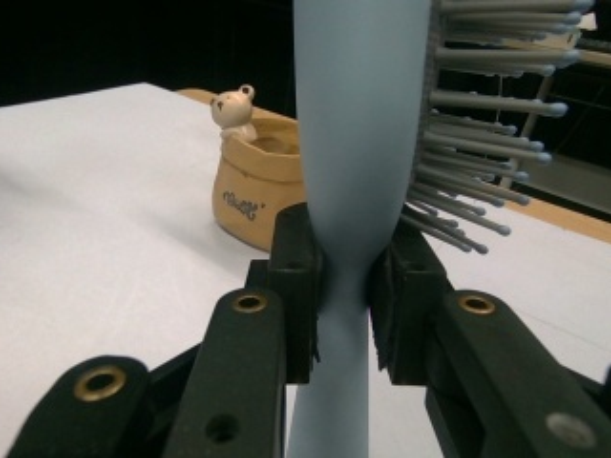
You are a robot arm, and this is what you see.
more remote of point <443, 58> and point <589, 145> - Point <589, 145>.
more remote of point <140, 289> and point <168, 27> - Point <168, 27>.
more remote of point <373, 145> and point <136, 149> - Point <136, 149>.
viewer distance to point <388, 151> - 7.3 cm.
point <140, 289> → point <136, 149> length - 22.2 cm.
